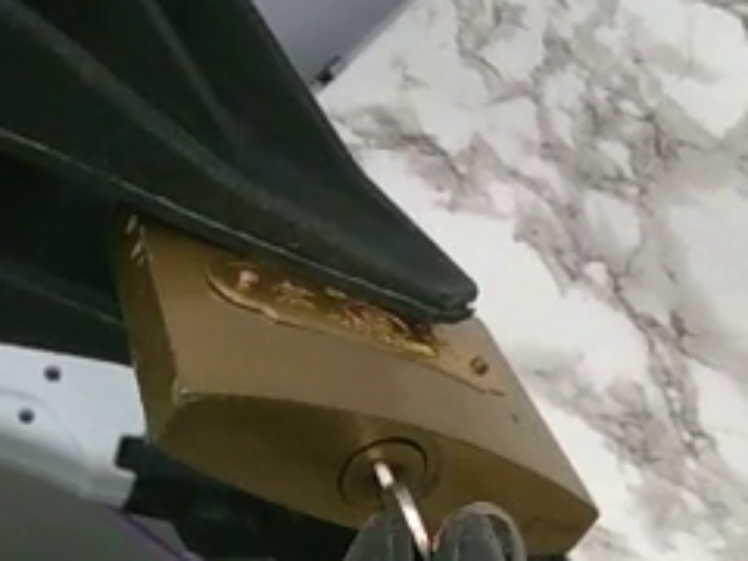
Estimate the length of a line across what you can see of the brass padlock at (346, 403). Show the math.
Real size ≈ 6.2 cm
Opposite edges: (132, 338), (573, 472)
Size in pixels = √((573 − 132)² + (472 − 338)²) = 461 px
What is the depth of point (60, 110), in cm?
15.3
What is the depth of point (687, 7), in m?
0.615
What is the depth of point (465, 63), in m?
0.671
